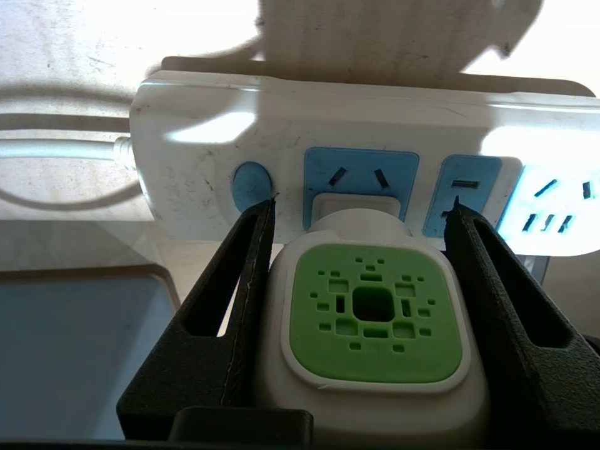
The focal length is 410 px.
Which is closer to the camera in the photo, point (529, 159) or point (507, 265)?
point (507, 265)

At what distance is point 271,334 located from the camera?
0.077 metres

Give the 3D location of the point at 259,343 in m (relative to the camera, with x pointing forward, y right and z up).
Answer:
(0.079, -0.008, -0.023)

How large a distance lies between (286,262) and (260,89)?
5.6cm

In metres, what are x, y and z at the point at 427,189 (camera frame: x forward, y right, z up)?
(0.120, 0.039, 0.011)

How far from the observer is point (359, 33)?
0.141 meters

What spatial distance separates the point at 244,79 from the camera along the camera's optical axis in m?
0.140

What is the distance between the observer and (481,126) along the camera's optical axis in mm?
111

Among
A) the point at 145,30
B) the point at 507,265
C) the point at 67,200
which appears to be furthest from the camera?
the point at 67,200

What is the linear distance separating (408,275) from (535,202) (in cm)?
6.6

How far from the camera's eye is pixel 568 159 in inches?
4.51

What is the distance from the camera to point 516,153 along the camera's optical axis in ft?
0.373

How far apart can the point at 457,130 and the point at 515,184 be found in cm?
2.7

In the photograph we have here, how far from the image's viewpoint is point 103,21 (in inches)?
5.69

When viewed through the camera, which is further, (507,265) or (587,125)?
(587,125)

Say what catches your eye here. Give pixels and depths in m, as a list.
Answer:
- white power strip (364, 119): 0.112 m
- round blue button (251, 186): 0.125 m

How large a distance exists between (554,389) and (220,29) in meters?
0.142

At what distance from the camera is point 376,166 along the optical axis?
0.117 meters
